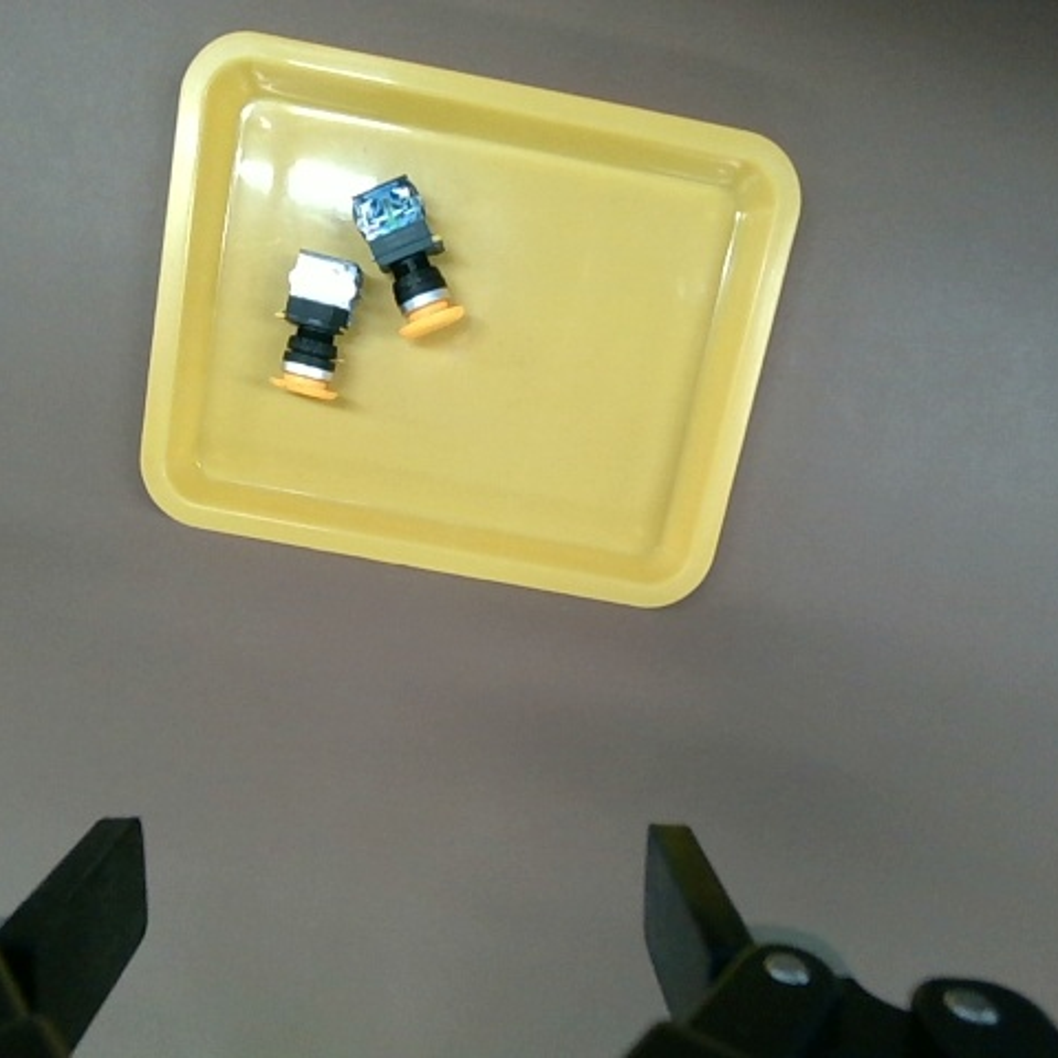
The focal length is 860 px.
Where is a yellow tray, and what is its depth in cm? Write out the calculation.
Location: (549, 446)
Edges: (161, 267), (753, 382)
Size in the image = √((753 − 161)² + (382 − 267)²) = 603 px
Actual size ≈ 33.4 cm
Depth = focal length × actual size ÷ size in the image = 860 × 33.4 ÷ 603 = 47.6 cm
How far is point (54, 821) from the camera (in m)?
0.560
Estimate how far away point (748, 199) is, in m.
0.471
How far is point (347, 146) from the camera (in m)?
0.475
